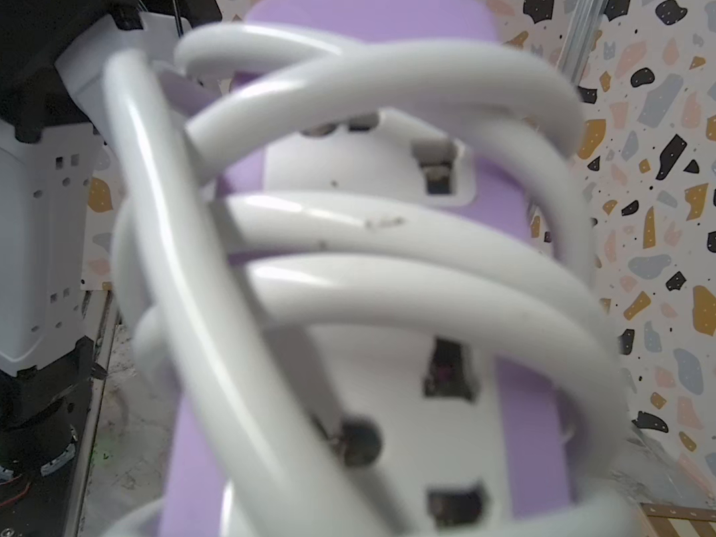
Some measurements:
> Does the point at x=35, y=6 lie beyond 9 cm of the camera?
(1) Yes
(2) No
(1) Yes
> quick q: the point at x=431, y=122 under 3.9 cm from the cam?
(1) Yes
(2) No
(2) No
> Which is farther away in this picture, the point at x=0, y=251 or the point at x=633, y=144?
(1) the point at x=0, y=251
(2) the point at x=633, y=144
(2) the point at x=633, y=144
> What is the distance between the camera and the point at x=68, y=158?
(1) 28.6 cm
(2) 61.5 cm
(1) 28.6 cm
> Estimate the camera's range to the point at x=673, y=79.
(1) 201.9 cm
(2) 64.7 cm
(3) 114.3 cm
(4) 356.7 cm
(2) 64.7 cm
